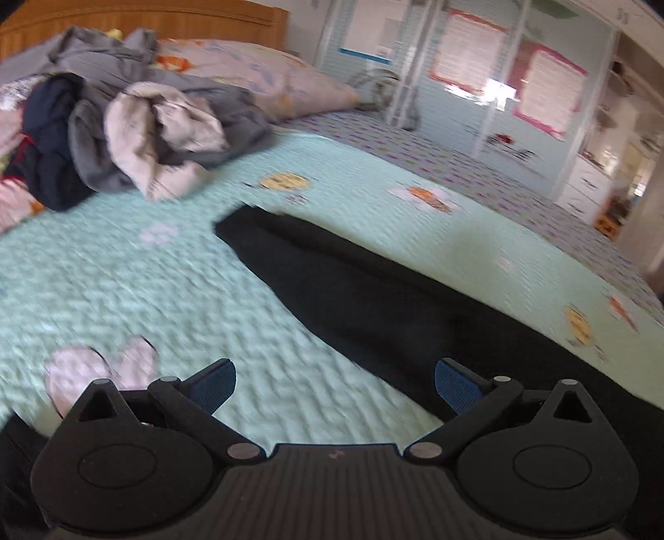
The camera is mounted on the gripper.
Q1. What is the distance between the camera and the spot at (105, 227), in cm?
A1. Around 32.2cm.

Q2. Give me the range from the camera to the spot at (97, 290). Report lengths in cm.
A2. About 24.6cm from the camera.

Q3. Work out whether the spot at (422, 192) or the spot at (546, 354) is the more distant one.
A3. I think the spot at (422, 192).

